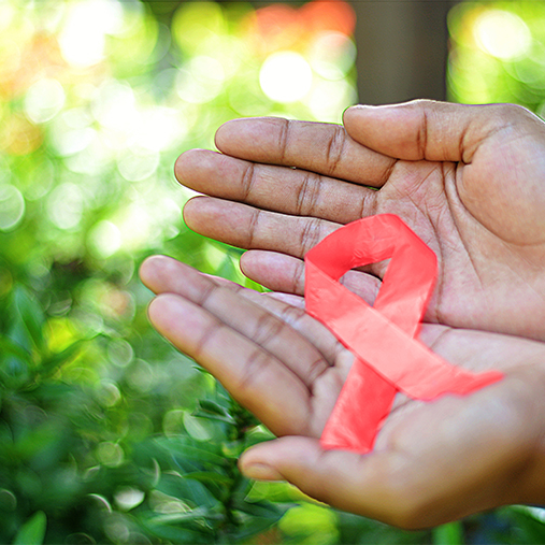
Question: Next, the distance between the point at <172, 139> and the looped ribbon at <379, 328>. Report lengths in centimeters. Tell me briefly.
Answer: As the crow flies, the point at <172, 139> to the looped ribbon at <379, 328> is 21.6 centimeters.

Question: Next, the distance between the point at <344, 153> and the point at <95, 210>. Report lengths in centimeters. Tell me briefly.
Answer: As the crow flies, the point at <344, 153> to the point at <95, 210> is 14.8 centimeters.

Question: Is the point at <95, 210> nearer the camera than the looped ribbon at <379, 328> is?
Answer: No

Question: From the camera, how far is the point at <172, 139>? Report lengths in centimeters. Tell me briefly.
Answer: The point at <172, 139> appears at a camera distance of 46.7 centimeters.

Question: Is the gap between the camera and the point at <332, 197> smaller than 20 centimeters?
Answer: No

